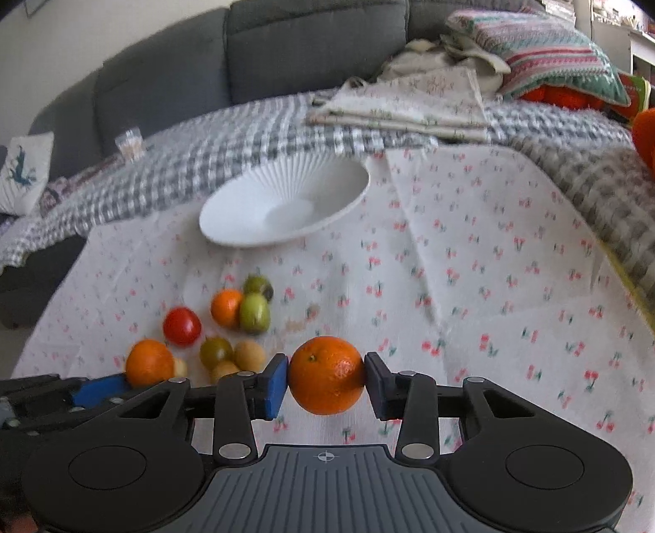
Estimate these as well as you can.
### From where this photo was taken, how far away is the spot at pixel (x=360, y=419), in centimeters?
18.7 cm

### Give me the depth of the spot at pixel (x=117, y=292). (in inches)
14.0 in

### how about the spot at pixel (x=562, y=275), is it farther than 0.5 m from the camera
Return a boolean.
false

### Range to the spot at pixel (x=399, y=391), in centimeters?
9.4 cm

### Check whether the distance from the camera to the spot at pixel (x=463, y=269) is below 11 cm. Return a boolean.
false

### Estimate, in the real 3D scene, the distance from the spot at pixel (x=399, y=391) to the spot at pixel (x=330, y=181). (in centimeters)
34.4 cm

